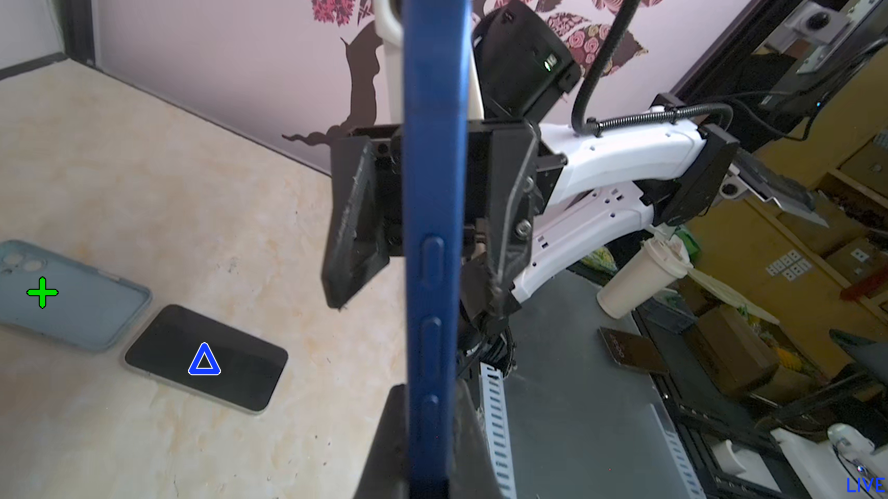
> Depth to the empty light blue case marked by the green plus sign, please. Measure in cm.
35.7 centimeters.
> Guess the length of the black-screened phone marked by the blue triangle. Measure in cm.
14.8 centimeters.
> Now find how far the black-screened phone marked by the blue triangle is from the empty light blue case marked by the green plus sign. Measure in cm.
17.1 centimeters.
